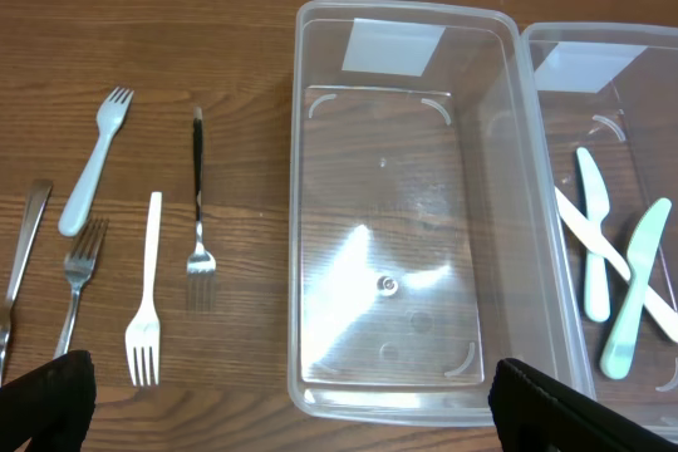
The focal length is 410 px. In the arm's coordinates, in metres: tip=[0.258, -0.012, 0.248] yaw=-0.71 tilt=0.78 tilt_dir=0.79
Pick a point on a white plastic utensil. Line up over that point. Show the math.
White plastic utensil: at (113, 108)
Spot straight below the gripper: (273, 364)
Gap right in the image ≈ -0.162 m
Gap up in the image ≈ 0.234 m
Image right, in the arm's axes = (cos(yaw), sin(yaw)) = (cos(-0.71), sin(-0.71)) = (0.758, -0.652)
Image up, in the arm's axes = (-sin(yaw), cos(yaw)) = (0.652, 0.758)
Move = gap right * image right + gap up * image up = -0.162 * (0.758, -0.652) + 0.234 * (0.652, 0.758) = (0.030, 0.283) m
Target = tip + move = (0.258, -0.012) + (0.030, 0.283) = (0.288, 0.271) m
Distance to move = sqrt(0.030^2 + 0.283^2) = 0.285 m
Lined up before moving (within 0.02 m)? 0.285 >= 0.02, so no
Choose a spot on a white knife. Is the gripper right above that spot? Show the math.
White knife: at (597, 195)
Spot straight below the gripper: (273, 364)
Gap right in the image ≈ 0.310 m
Gap up in the image ≈ 0.157 m
Image right, in the arm's axes = (cos(yaw), sin(yaw)) = (cos(-0.71), sin(-0.71)) = (0.758, -0.652)
Image up, in the arm's axes = (-sin(yaw), cos(yaw)) = (0.652, 0.758)
Move = gap right * image right + gap up * image up = 0.310 * (0.758, -0.652) + 0.157 * (0.652, 0.758) = (0.337, -0.083) m
Target = tip + move = (0.258, -0.012) + (0.337, -0.083) = (0.595, -0.095) m
Distance to move = sqrt(0.337^2 + (-0.083)^2) = 0.347 m
Lined up (within 0.02 m)? 0.347 >= 0.02, so no
